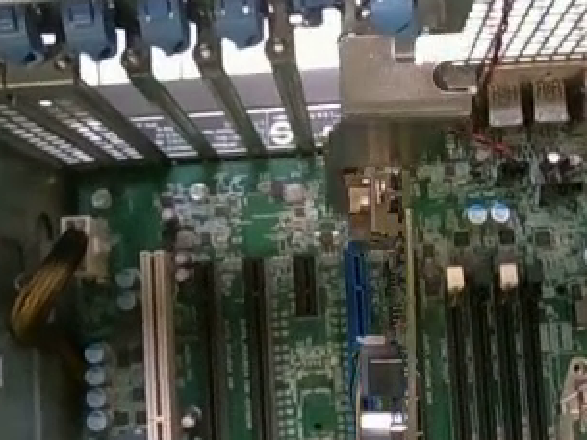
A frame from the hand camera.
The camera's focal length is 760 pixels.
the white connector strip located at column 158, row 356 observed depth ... 30.3cm.
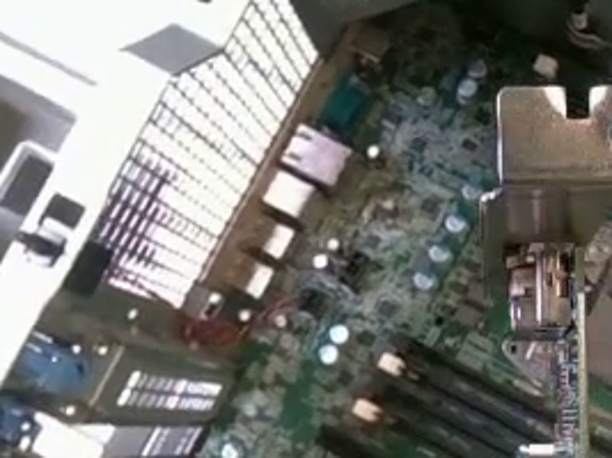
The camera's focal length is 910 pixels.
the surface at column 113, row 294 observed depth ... 30.4cm.
